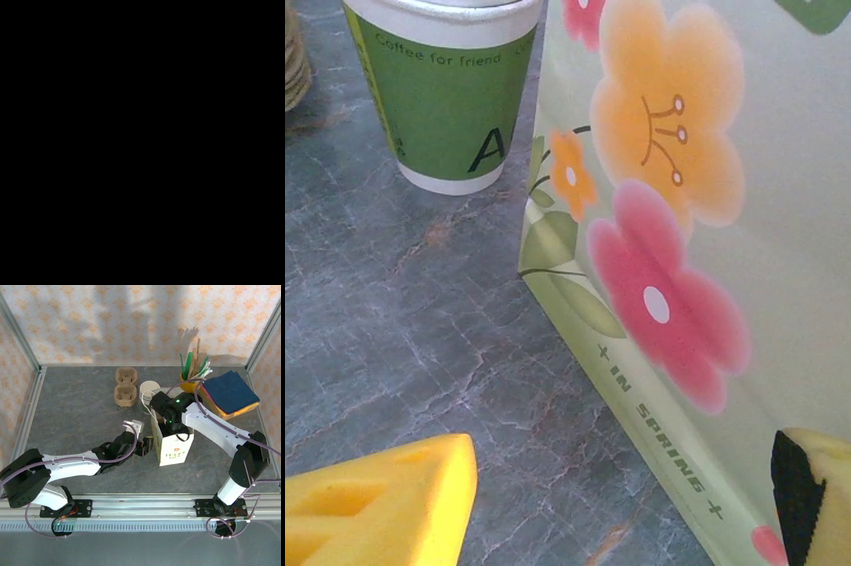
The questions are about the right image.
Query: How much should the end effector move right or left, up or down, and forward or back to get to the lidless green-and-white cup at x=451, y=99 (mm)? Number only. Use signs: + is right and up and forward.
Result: [-74, +57, +143]
